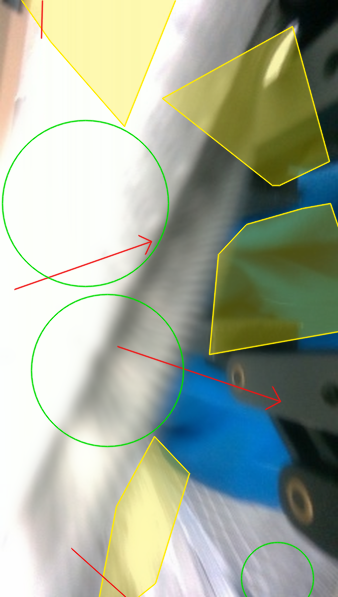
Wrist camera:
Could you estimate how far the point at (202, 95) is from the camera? 61 millimeters
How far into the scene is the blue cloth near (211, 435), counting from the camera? 135 millimeters
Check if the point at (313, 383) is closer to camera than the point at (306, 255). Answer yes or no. Yes
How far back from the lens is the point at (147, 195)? 65 millimeters
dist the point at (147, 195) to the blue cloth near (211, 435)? 111 millimeters
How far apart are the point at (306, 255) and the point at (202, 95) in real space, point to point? 53 millimeters
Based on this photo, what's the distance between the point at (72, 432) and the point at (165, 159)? 64 millimeters
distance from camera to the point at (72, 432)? 71 millimeters
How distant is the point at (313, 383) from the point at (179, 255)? 36 millimeters
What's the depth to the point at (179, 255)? 68 millimeters
